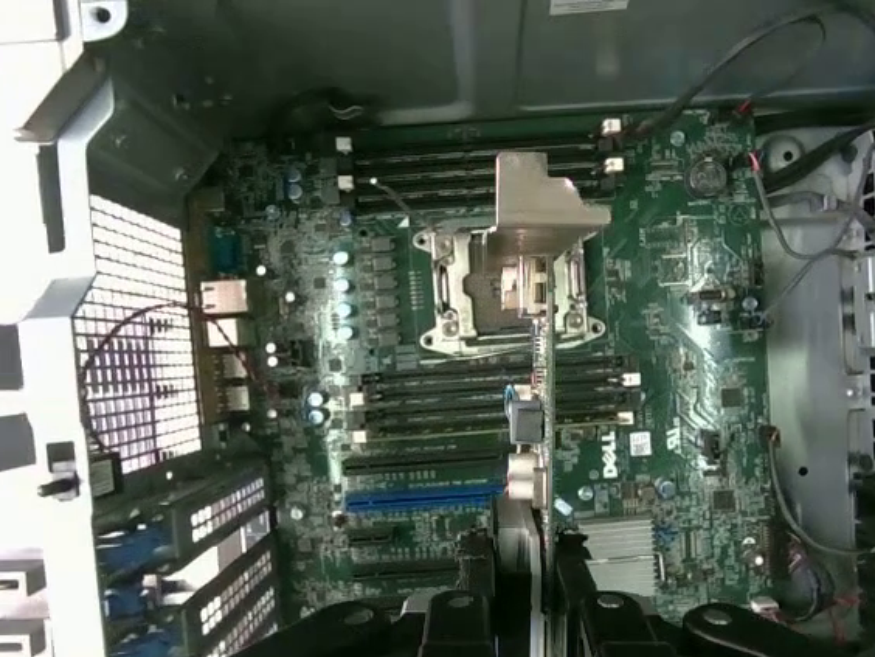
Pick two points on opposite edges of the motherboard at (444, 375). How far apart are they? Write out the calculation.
True span ≈ 28.0 cm
Endpoints: (264, 383), (763, 361)
Span in pixels = √((763 − 264)² + (383 − 361)²) = 499 px
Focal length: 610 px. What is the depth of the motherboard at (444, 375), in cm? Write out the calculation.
Depth = focal length × true span / span in pixels = 610 × 28.0 / 499 = 34.2 cm
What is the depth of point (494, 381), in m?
0.342
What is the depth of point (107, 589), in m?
0.226
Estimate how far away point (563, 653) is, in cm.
12.1
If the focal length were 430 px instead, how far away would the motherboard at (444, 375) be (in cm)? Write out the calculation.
Depth = focal length × true span / span in pixels = 430 × 28.0 / 499 = 24.1 cm
